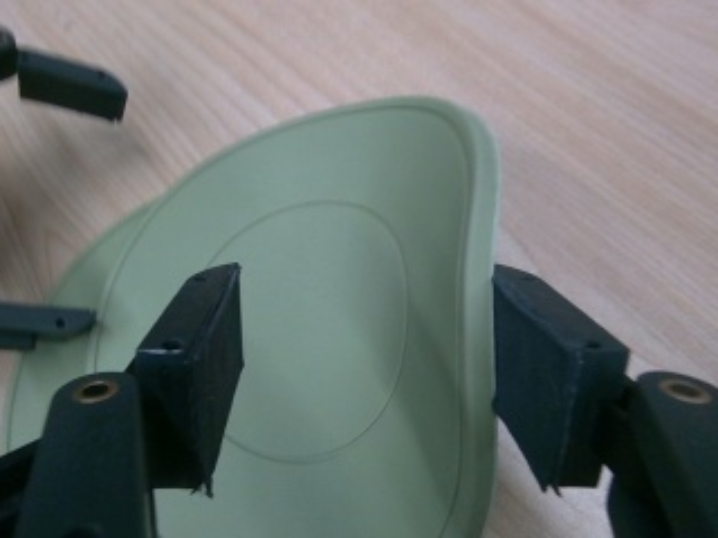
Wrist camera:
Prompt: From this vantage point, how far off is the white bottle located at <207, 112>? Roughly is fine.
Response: no white bottle in this image

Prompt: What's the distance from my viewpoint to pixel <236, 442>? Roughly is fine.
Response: 146 mm

